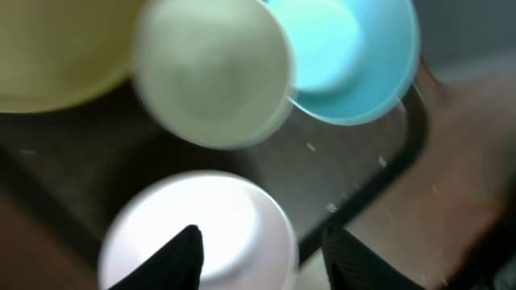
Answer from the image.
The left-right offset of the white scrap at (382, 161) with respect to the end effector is 11.4 cm to the right.
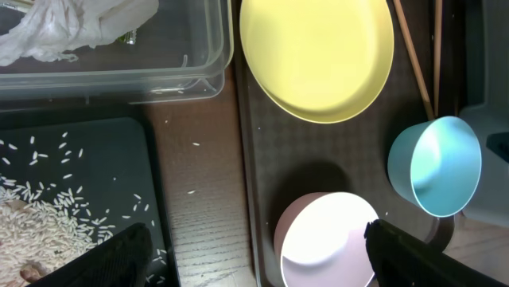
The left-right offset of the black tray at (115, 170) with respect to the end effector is 12.5 cm to the left.
